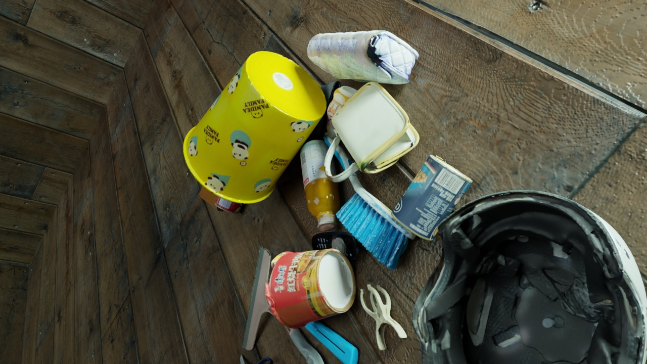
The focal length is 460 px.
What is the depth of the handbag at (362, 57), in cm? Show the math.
Edge pixels: (306, 50), (417, 59)
Real span ~ 21.0 cm
Span in the image = sqrt((417 - 306)**2 + (59 - 50)**2) = 111 px
Distance = focal length * real span / span in the image = 460 * 21.0 / 111 = 87.0 cm
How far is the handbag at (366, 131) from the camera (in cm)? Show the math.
Edge pixels: (325, 173), (403, 109)
Real span ~ 18.4 cm
Span in the image = sqrt((403 - 325)**2 + (173 - 109)**2) = 101 px
Distance = focal length * real span / span in the image = 460 * 18.4 / 101 = 83.8 cm
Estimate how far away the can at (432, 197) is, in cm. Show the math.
Edge pixels: (452, 166), (408, 230)
Real span ~ 11.7 cm
Span in the image = sqrt((452 - 408)**2 + (230 - 166)**2) = 78 px
Distance = focal length * real span / span in the image = 460 * 11.7 / 78 = 69.0 cm
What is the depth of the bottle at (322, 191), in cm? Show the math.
Edge pixels: (312, 140), (328, 230)
Real span ~ 18.2 cm
Span in the image = sqrt((328 - 312)**2 + (230 - 140)**2) = 91 px
Distance = focal length * real span / span in the image = 460 * 18.2 / 91 = 92.0 cm
